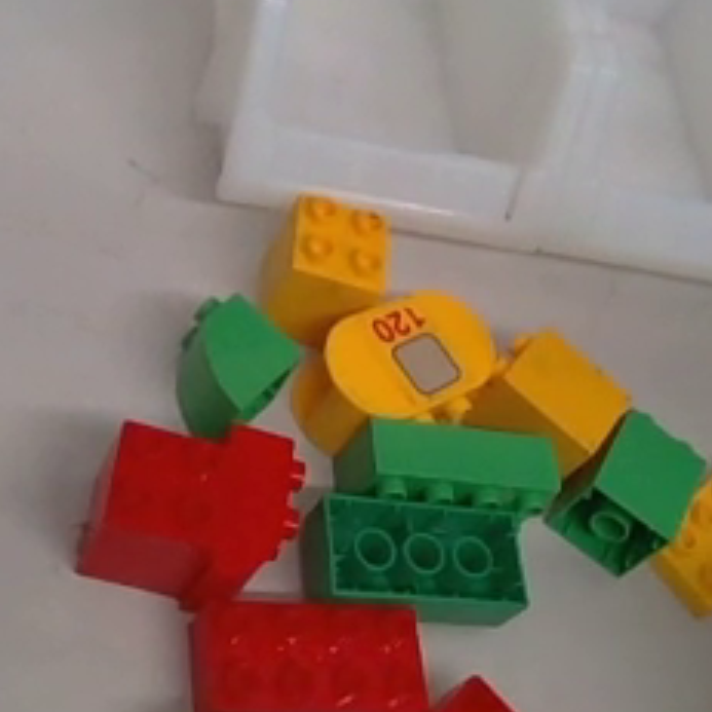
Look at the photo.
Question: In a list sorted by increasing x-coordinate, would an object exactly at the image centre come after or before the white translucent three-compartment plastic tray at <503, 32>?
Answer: before

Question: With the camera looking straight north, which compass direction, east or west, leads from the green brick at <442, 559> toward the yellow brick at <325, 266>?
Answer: west

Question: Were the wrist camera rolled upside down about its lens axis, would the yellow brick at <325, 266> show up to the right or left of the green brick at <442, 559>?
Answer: right

